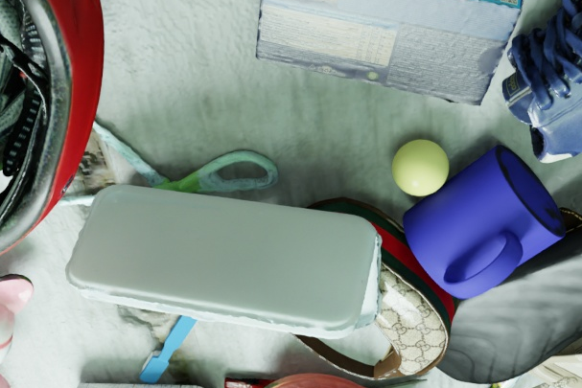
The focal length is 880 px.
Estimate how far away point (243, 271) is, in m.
0.590
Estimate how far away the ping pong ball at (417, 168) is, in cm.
62.9
